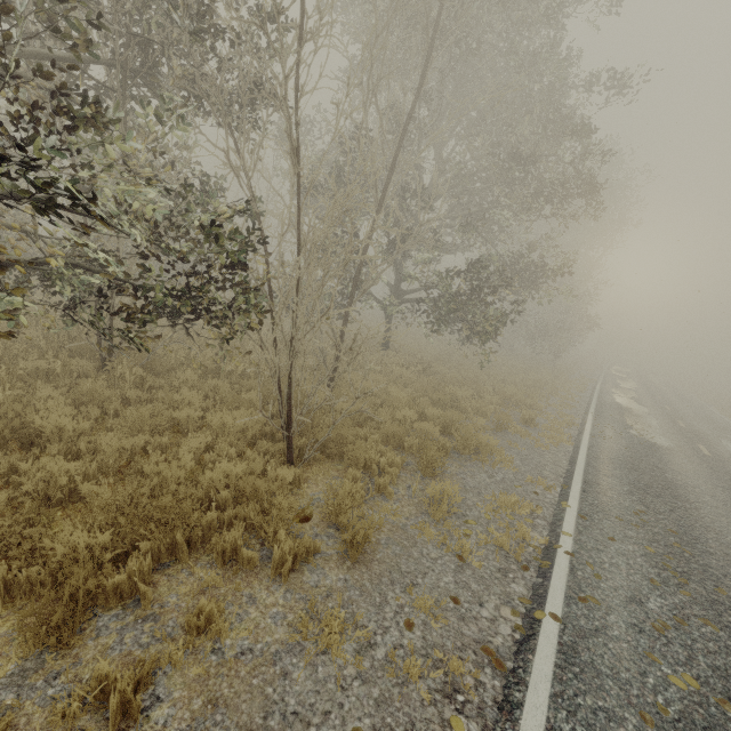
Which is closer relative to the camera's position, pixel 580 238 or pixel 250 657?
pixel 250 657

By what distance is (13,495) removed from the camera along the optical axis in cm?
427

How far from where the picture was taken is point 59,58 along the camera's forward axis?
19.1 ft

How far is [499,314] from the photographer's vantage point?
1230 cm

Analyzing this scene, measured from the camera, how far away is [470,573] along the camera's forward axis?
4.73 meters

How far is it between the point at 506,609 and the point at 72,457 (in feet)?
20.1

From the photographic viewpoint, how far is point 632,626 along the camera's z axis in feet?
13.8

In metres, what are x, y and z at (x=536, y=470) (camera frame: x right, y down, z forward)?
(4.01, 2.45, 8.58)

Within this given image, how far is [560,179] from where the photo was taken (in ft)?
42.9

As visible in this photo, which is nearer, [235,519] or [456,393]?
[235,519]

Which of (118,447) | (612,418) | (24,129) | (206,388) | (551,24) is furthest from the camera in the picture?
(612,418)

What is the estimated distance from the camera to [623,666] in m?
3.67

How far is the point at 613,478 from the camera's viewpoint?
8.66 m

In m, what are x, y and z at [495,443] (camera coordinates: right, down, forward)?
(2.98, 1.80, 8.41)

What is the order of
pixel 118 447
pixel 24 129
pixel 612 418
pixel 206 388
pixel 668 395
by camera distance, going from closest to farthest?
pixel 24 129 < pixel 118 447 < pixel 206 388 < pixel 612 418 < pixel 668 395

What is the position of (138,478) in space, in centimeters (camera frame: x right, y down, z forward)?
(-300, 149, 484)

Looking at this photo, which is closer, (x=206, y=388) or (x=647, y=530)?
(x=647, y=530)

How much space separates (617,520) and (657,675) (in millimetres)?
3456

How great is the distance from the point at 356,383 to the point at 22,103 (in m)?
8.79

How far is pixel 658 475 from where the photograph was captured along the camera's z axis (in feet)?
30.9

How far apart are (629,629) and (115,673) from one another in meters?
5.09

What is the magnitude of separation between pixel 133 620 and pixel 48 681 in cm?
61

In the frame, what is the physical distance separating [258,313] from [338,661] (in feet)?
17.0
